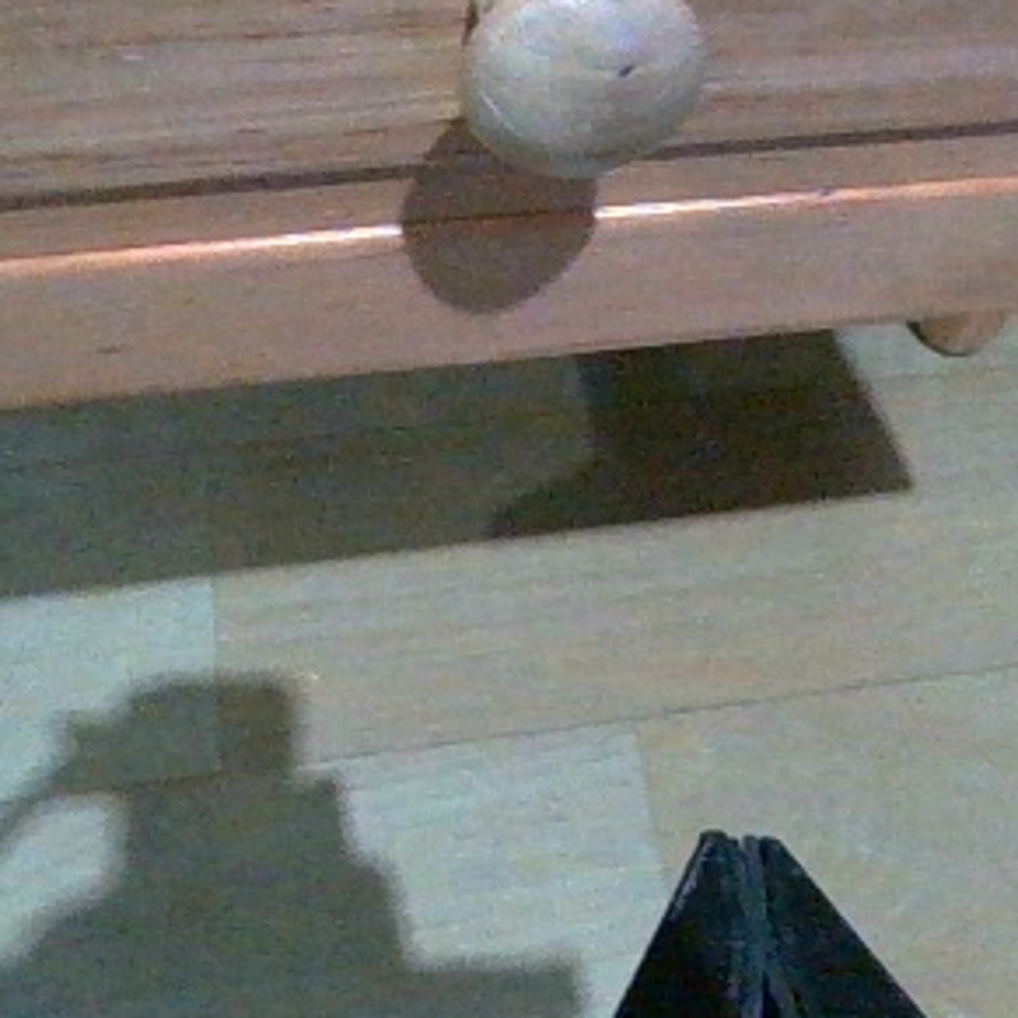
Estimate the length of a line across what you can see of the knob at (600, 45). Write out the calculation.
Actual size ≈ 2.5 cm
Opposite edges: (467, 45), (704, 45)
Apparent size = 704 - 467 = 237 px
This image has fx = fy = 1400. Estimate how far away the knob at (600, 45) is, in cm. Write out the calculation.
Distance = focal length * actual size / apparent size = 1400 * 2.5 / 237 = 14.8 cm
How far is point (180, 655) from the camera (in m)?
0.494
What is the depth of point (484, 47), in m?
0.143
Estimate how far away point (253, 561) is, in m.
0.515
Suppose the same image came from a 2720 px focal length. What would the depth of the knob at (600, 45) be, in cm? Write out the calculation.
Distance = focal length * actual size / apparent size = 2720 * 2.5 / 237 = 28.7 cm
